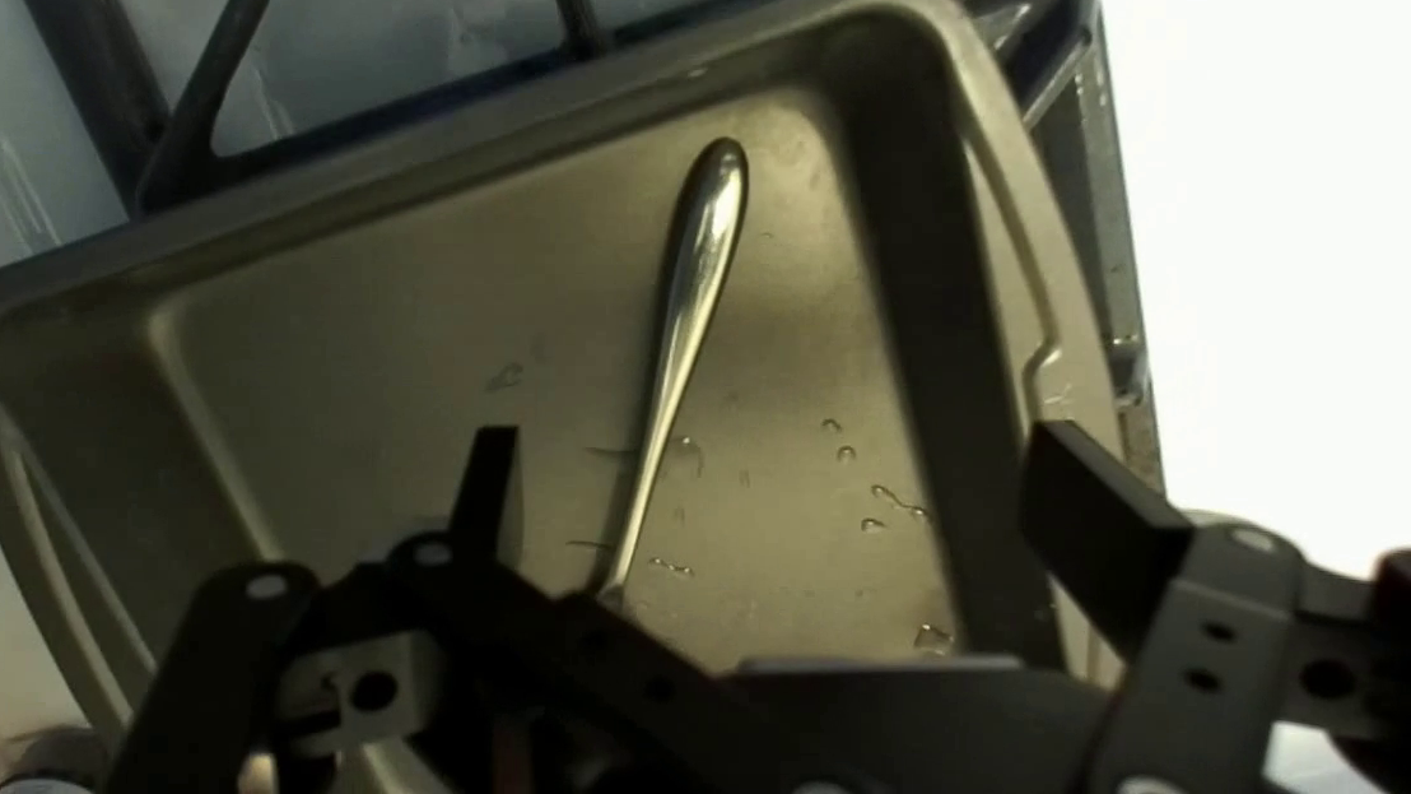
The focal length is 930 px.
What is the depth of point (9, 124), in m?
0.247
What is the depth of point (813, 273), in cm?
23.7
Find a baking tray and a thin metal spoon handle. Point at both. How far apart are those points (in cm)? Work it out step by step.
Baking tray: at (231, 375), depth ~ 24.0 cm
Thin metal spoon handle: at (717, 184), depth ~ 22.8 cm
Difference across the image ~ 13.2 cm
Depth difference = 24.0 - 22.8 = 1.2 cm
Total distance = sqrt(difference across the image**2 + depth difference**2) = sqrt(13.2**2 + 1.2**2) = 13.3 cm
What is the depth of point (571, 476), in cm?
25.3
